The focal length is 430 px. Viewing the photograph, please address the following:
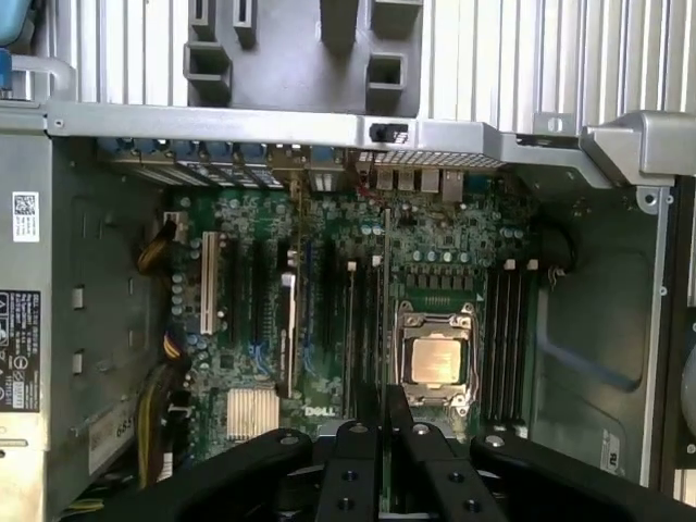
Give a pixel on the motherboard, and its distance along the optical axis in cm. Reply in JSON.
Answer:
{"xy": [467, 233], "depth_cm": 37.7}

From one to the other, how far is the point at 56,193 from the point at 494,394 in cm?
36.0

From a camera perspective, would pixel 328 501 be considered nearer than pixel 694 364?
Yes

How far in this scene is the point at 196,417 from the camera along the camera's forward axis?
0.374 meters

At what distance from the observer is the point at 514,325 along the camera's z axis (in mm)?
381

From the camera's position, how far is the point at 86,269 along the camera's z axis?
254 mm

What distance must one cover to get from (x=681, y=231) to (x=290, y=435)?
0.793 ft

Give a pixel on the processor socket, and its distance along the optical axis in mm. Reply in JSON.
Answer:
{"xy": [436, 359], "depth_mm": 374}

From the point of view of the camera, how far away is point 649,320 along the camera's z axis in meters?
0.236

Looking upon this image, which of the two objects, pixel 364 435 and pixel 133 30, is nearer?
pixel 364 435

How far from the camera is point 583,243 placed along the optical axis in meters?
0.319

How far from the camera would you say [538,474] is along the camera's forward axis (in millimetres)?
89

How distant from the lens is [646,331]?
23.9cm

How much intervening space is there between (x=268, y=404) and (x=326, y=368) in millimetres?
59

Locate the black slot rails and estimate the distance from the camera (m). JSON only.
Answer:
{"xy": [510, 337], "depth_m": 0.381}

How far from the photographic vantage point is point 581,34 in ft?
1.300

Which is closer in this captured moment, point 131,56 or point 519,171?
point 519,171

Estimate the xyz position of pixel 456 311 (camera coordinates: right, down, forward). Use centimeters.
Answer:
(9.6, 4.0, 37.8)

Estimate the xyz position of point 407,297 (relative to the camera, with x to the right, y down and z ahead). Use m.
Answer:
(0.053, 0.028, 0.376)

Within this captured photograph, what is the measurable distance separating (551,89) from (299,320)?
31.5 cm
